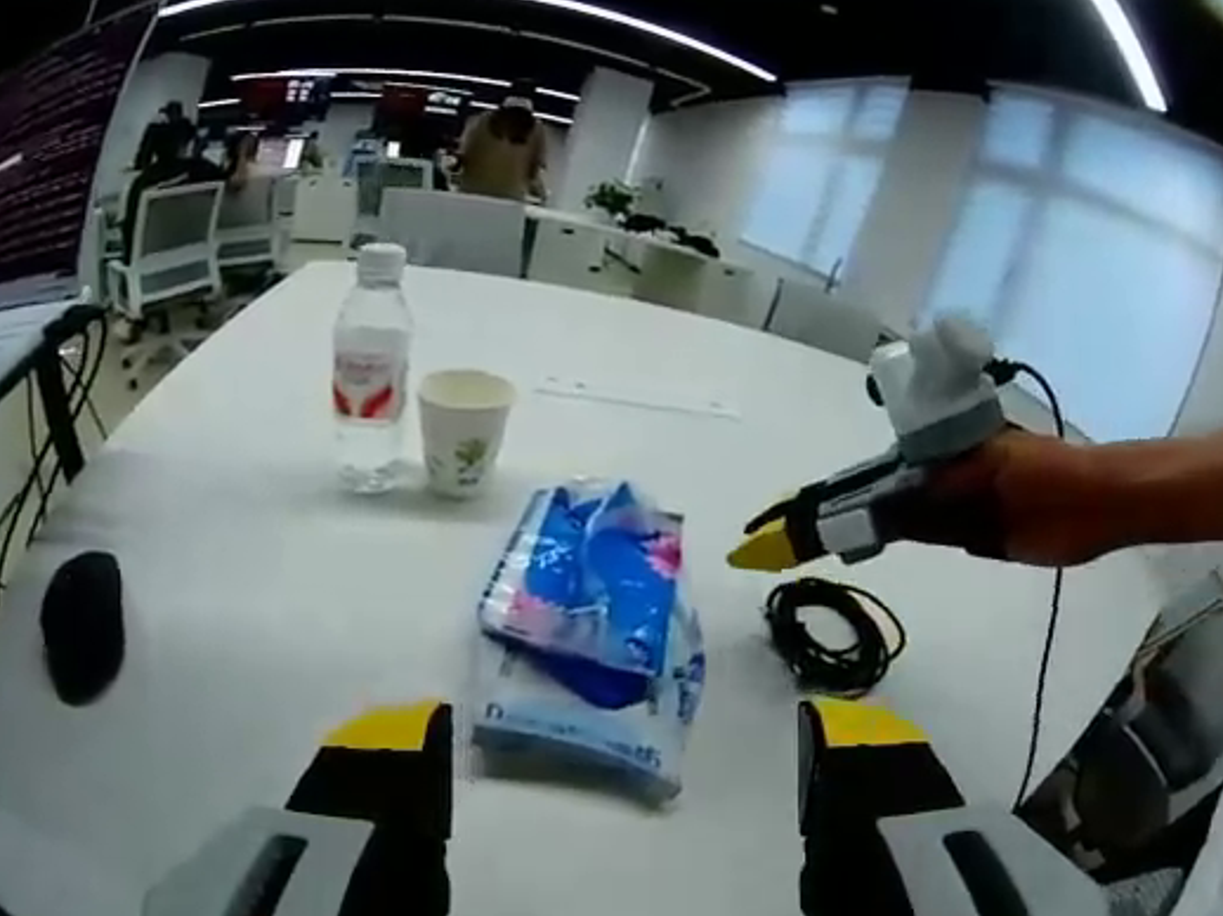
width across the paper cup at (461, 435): 5.7 centimetres
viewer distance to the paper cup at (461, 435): 32.5 centimetres
